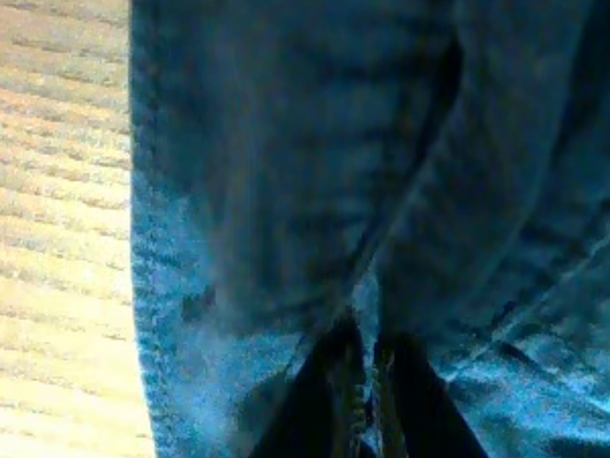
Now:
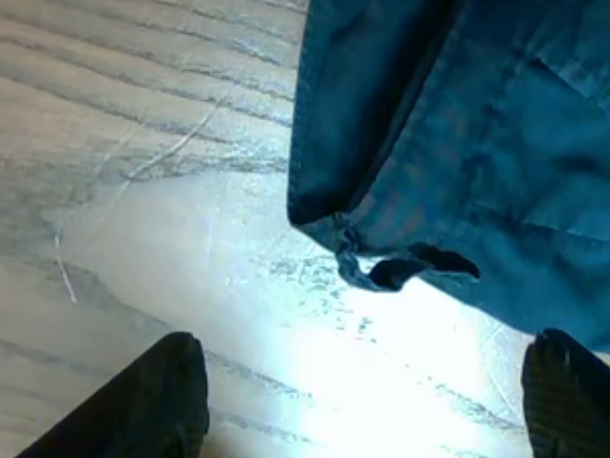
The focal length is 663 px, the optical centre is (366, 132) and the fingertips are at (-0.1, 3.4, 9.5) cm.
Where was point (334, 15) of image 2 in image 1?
[180, 280]
